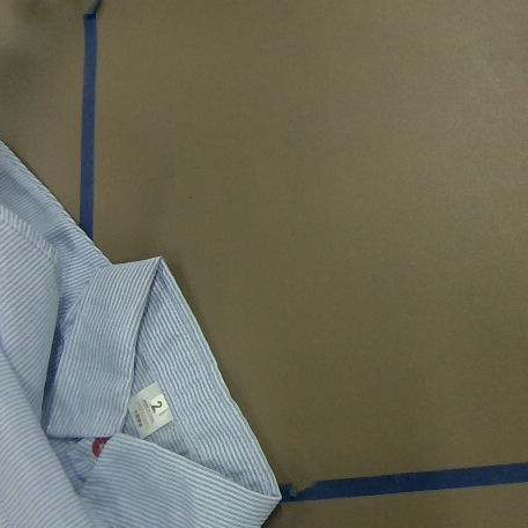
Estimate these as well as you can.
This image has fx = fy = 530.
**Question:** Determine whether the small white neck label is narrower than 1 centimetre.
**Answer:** no

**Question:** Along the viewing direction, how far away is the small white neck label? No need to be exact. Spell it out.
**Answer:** thirty-two centimetres

